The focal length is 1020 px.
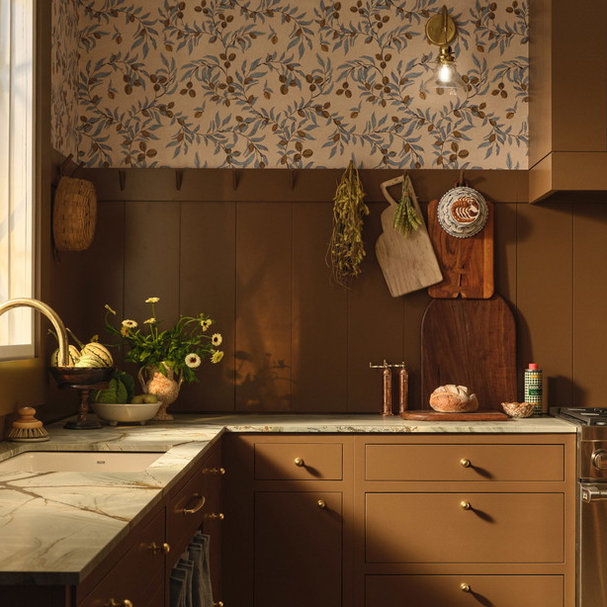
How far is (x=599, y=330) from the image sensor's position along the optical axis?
154 inches

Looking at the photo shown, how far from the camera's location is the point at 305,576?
11.0 ft

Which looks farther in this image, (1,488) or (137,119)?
(137,119)

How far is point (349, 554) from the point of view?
3.36 metres

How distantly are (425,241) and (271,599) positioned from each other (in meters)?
1.46

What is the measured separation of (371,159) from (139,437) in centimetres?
159

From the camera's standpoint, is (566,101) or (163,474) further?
(566,101)

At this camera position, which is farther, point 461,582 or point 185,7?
point 185,7

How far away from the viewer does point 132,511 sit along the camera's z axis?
66.8 inches

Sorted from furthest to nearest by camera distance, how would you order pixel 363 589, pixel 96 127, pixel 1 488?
pixel 96 127, pixel 363 589, pixel 1 488

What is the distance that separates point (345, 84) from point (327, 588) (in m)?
1.90

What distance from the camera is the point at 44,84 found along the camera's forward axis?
3396 millimetres

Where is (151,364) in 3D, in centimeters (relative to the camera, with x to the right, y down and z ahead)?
(-54, 22, 357)

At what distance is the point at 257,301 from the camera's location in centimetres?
394

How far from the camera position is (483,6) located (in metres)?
4.00

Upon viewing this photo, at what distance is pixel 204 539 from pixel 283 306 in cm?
152

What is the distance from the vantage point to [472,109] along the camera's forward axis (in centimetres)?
398

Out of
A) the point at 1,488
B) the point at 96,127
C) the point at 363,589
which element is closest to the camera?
the point at 1,488

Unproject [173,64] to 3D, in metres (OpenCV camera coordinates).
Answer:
(-0.51, -0.93, 3.97)

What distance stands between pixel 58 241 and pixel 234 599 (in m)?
1.36

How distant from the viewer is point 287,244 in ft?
12.9

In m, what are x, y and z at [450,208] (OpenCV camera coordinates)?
(0.55, -0.36, 3.84)

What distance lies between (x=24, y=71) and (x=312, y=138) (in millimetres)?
1162
